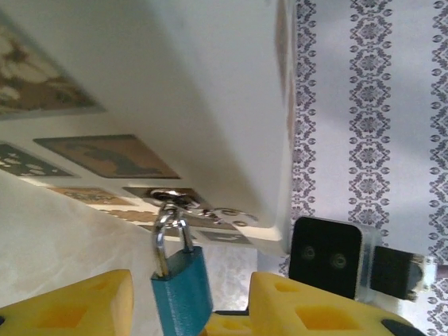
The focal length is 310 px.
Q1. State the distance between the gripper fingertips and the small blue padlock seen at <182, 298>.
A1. 0.4in

